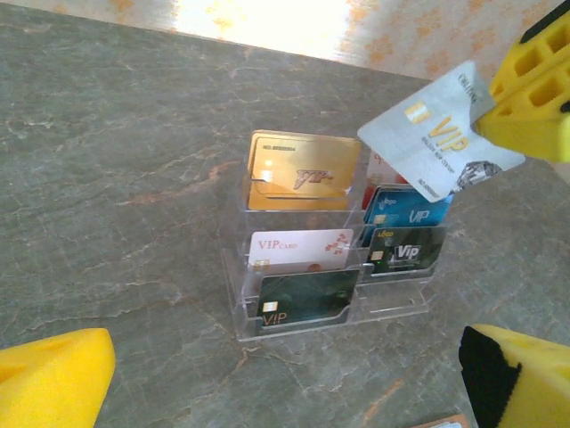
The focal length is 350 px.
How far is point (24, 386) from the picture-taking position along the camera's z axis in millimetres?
66

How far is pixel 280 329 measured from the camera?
279 mm

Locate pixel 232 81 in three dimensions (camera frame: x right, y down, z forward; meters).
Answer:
(-0.066, -0.184, 0.482)

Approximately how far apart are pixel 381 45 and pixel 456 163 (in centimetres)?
53.3

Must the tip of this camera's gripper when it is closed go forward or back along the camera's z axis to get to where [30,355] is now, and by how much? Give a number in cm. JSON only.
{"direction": "back", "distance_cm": 1.7}

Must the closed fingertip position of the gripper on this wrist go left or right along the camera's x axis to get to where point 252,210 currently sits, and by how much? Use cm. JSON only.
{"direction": "left", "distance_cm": 2.2}

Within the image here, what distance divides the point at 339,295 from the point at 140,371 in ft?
0.518

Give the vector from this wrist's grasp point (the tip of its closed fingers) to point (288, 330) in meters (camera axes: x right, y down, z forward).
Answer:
(0.005, 0.059, 0.190)

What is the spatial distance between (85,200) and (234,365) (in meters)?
0.187

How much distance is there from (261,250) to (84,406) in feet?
0.574

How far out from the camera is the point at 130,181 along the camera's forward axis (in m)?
0.326

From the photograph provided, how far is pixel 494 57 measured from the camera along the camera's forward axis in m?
0.719

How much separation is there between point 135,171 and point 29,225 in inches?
3.89

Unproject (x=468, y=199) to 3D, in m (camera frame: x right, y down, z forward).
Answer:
(0.266, -0.022, 0.493)

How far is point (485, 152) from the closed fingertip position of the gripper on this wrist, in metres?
0.151

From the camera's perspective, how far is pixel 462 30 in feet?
2.127

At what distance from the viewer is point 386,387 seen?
0.284m

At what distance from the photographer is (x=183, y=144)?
1.240 ft

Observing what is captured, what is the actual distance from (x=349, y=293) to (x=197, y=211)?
15.7 cm

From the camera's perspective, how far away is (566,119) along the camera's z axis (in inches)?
5.12

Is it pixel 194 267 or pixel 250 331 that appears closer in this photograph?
pixel 250 331

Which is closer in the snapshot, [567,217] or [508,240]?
[508,240]

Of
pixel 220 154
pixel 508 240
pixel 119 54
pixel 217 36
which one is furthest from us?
pixel 217 36

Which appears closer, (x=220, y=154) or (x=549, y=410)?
(x=549, y=410)

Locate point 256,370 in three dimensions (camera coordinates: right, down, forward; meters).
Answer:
(-0.018, 0.116, 0.260)

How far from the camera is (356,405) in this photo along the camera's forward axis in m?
0.268

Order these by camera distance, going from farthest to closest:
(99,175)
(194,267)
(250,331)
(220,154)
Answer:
(220,154)
(99,175)
(194,267)
(250,331)
